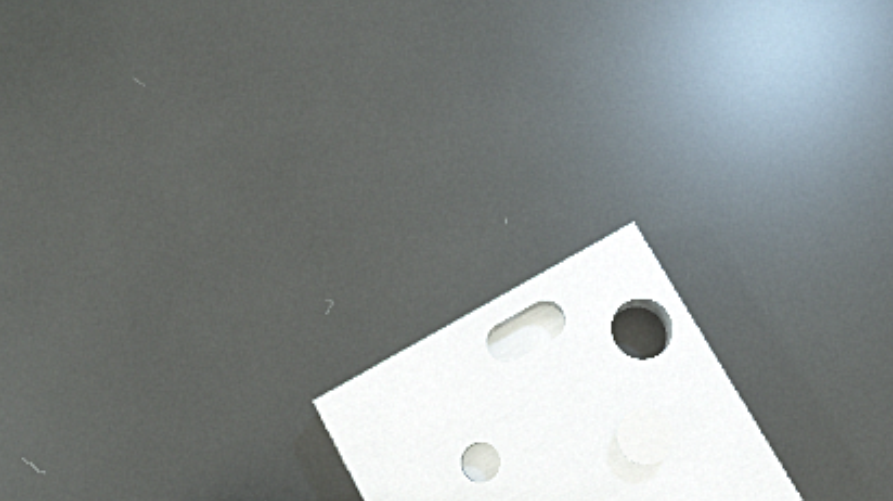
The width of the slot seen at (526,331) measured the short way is 1.2 centimeters.
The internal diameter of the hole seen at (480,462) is 1.2 centimeters.
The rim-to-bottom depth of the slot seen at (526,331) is 1.0 centimeters.
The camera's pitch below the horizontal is 77°.
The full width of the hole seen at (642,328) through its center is 1.9 centimeters.
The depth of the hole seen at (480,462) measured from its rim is 0.9 centimeters.
